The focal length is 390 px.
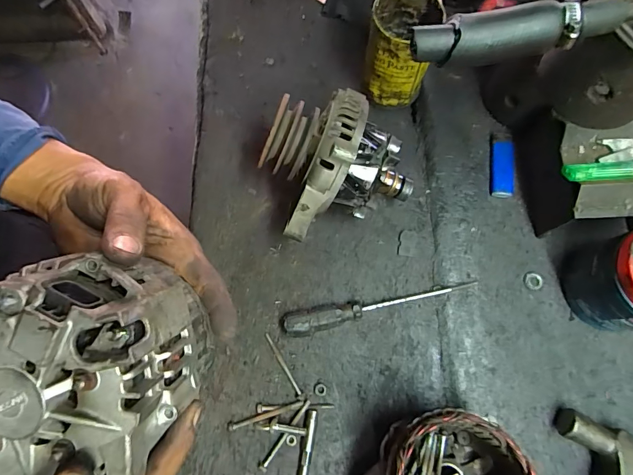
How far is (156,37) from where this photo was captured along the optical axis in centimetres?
158.1

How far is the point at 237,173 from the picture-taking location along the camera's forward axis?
48.2 centimetres

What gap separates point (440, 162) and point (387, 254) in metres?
0.134

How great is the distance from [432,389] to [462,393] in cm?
3.1

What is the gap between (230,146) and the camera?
1.622 feet

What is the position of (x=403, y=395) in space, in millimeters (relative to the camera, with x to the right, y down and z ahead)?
(91, 164, 407)

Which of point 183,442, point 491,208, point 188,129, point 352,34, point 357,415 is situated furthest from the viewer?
point 188,129

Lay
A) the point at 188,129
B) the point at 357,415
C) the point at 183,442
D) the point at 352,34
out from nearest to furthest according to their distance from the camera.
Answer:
the point at 183,442 < the point at 357,415 < the point at 352,34 < the point at 188,129

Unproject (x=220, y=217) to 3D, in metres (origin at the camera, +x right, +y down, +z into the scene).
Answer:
(-0.114, -0.024, 0.463)

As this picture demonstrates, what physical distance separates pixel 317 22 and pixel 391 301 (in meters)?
0.402

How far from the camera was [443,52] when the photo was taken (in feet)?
0.778

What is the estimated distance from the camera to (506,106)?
0.465 m

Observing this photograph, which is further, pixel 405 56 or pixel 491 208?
pixel 491 208

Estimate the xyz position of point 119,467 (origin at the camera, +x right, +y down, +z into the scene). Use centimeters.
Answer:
(-9.7, 11.4, 19.3)

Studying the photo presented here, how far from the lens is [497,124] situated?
0.489 meters

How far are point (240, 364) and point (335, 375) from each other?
101mm

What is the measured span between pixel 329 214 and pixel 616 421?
369 millimetres

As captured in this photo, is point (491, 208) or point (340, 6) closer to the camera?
point (491, 208)

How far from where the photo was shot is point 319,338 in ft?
1.388

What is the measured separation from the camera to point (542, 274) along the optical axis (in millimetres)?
436

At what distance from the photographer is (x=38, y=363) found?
7.33 inches

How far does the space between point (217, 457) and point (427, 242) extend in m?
0.317

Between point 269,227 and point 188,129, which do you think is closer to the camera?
point 269,227
